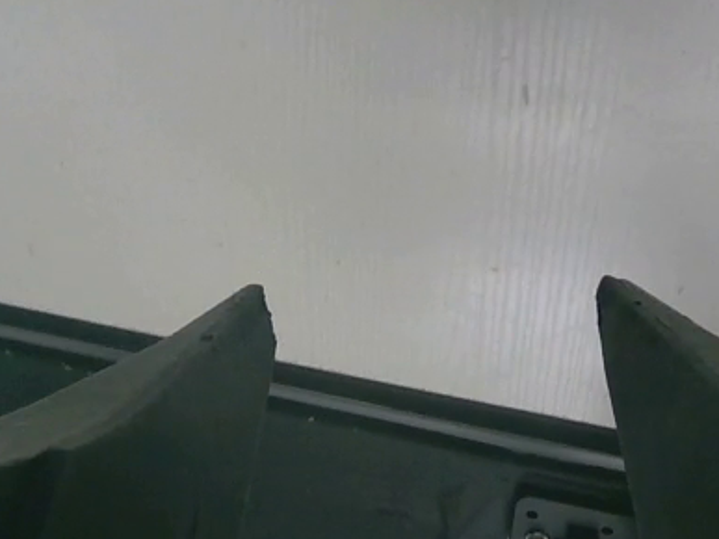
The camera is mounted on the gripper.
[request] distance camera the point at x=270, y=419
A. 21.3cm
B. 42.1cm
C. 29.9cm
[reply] B.
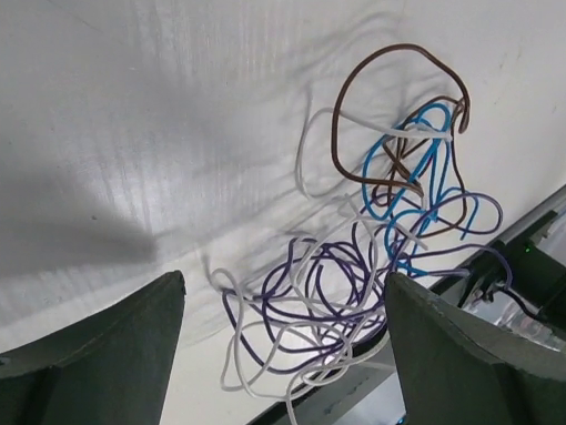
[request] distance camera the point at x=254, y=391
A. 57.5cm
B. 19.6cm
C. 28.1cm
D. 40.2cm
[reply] C.
